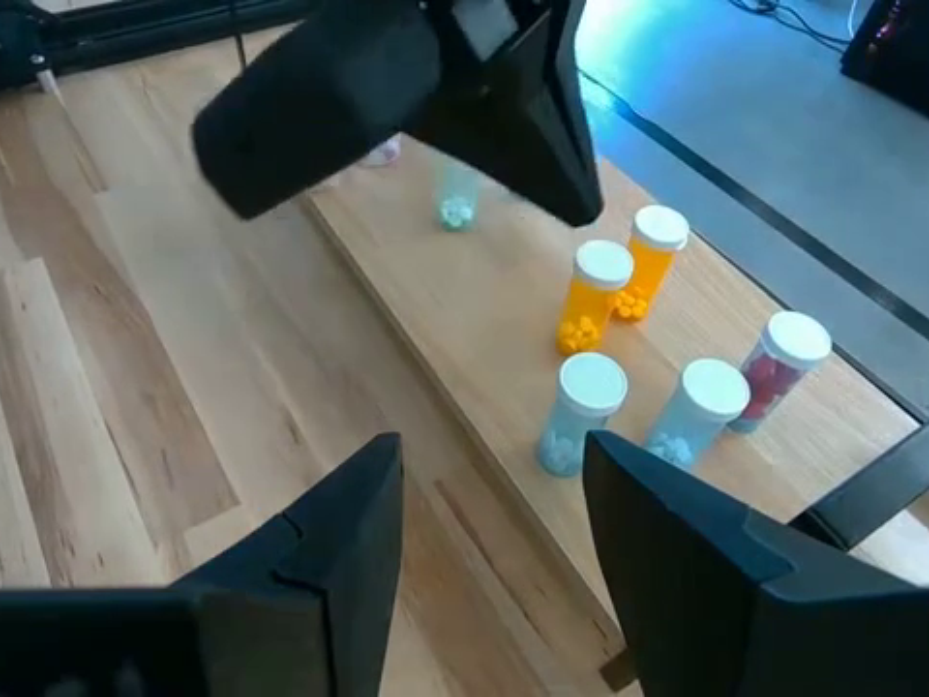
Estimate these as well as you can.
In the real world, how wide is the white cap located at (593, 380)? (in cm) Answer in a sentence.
The physical width of the white cap located at (593, 380) comes out to 2.6 centimetres.
